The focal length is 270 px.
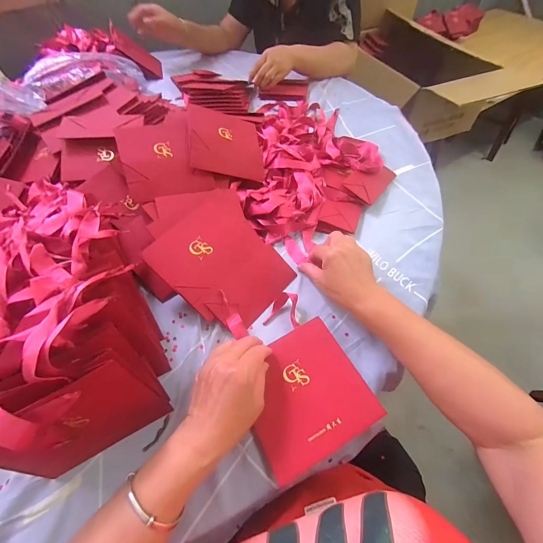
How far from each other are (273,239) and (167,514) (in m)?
0.374

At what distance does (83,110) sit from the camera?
53.2 centimetres

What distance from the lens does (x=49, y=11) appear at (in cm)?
98.7

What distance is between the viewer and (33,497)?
0.288 metres

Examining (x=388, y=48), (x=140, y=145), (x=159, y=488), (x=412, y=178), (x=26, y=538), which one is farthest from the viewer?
(x=388, y=48)

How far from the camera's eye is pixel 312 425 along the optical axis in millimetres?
304

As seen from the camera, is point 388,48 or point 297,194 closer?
point 297,194

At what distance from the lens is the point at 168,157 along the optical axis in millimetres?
473

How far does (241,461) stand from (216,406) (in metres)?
0.089

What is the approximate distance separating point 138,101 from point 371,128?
0.550 meters

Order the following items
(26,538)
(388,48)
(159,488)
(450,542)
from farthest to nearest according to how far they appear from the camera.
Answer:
(388,48) > (26,538) > (159,488) > (450,542)

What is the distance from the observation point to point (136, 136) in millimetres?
473

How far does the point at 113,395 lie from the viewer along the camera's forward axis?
0.887 ft

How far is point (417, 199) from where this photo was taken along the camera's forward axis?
21.18 inches

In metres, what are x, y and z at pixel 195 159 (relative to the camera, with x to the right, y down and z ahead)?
(-0.130, -0.191, 0.457)

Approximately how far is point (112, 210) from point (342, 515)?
0.465 metres

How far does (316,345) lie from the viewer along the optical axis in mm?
355

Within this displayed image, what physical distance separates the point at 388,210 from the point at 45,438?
568 millimetres

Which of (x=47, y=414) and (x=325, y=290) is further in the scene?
(x=325, y=290)

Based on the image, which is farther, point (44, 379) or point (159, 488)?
point (159, 488)

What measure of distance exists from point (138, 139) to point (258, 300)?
0.357m

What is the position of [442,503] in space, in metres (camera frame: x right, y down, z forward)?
(0.545, 0.739, 0.856)

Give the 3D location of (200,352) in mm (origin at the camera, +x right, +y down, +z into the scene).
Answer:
(-99, 112, 371)
